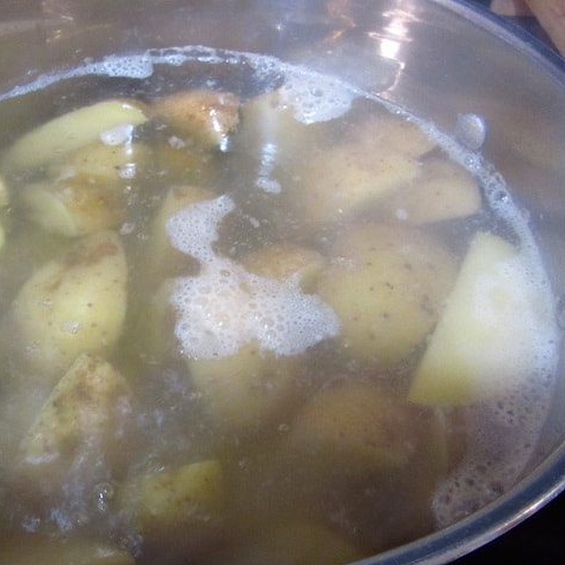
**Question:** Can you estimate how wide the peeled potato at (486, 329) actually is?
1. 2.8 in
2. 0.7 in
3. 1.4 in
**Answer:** 3

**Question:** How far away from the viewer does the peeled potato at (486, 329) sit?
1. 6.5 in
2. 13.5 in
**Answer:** 2

